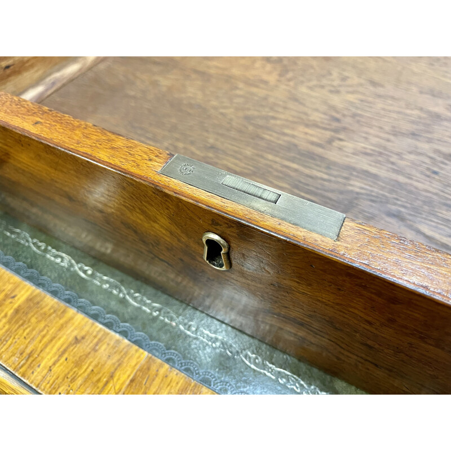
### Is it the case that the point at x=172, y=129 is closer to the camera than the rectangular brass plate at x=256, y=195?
no

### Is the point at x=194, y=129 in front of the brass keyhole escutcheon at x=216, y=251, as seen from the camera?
no

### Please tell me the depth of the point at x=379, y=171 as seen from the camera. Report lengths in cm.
Roughly 23.8 cm from the viewpoint.

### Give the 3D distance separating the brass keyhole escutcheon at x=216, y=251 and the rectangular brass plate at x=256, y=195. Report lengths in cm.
2.6 cm

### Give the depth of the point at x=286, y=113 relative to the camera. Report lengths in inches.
Estimated at 10.4 in.

